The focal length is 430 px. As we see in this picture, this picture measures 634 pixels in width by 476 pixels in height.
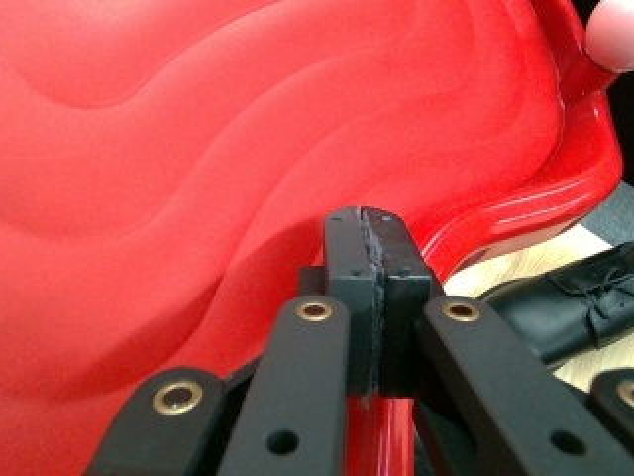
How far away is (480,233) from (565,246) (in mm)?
501

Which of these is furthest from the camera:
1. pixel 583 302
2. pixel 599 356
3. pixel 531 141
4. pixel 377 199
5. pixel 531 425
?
pixel 599 356

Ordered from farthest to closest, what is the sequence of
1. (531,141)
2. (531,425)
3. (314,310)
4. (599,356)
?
1. (599,356)
2. (531,141)
3. (314,310)
4. (531,425)

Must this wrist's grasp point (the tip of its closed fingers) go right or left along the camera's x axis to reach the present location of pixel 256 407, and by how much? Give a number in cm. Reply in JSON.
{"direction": "left", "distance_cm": 1.7}

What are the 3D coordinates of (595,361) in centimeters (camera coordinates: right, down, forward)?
(30.4, 13.5, 46.5)

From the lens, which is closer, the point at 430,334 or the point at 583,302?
the point at 430,334

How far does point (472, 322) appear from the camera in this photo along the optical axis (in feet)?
0.228

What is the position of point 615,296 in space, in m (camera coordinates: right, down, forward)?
(0.282, 0.055, 0.403)

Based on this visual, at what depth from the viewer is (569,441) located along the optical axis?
0.161 feet

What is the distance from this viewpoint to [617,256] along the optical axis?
435 mm

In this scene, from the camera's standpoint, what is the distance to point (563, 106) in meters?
0.172

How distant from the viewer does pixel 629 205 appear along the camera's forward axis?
1.436m

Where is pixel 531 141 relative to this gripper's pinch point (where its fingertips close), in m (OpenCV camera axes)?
(0.070, -0.038, 0.048)

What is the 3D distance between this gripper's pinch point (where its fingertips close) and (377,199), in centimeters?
2.6

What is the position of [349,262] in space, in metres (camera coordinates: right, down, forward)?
(0.006, 0.005, 0.084)

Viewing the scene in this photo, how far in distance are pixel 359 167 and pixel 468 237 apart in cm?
3.8

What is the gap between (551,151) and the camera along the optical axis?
16.1 centimetres

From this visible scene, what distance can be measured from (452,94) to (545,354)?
0.348 m

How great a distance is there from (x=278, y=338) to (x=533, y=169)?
0.130 metres

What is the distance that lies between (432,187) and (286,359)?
3.64 inches

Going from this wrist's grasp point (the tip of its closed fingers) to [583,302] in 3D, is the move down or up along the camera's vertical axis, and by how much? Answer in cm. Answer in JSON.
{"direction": "down", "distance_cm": 6.0}

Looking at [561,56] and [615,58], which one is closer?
[615,58]

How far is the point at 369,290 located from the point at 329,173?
0.058m

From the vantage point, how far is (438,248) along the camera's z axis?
102 millimetres

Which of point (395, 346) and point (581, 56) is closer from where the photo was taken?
point (395, 346)

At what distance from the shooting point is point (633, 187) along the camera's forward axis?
4.857ft

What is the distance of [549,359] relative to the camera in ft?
1.352
